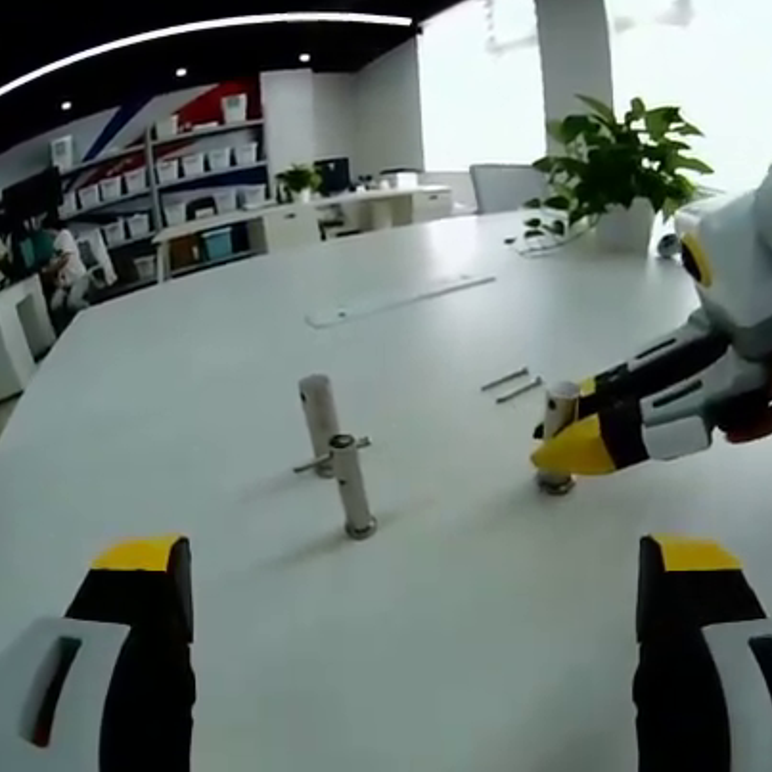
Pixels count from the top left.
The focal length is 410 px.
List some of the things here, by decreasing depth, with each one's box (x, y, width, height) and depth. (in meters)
- white storage bin: [238, 184, 28, 25], 4.547 m
- white storage bin: [213, 188, 25, 27], 4.418 m
- white storage bin: [207, 148, 25, 24], 4.147 m
- white storage bin: [222, 94, 25, 31], 4.053 m
- white storage bin: [180, 151, 25, 25], 4.022 m
- white storage bin: [126, 213, 25, 26], 4.001 m
- white storage bin: [123, 167, 25, 26], 3.800 m
- white storage bin: [77, 184, 23, 25], 3.598 m
- green potted plant: [278, 163, 44, 40], 3.048 m
- gray office chair: [469, 165, 79, 50], 1.644 m
- green potted plant: [525, 96, 188, 157], 0.700 m

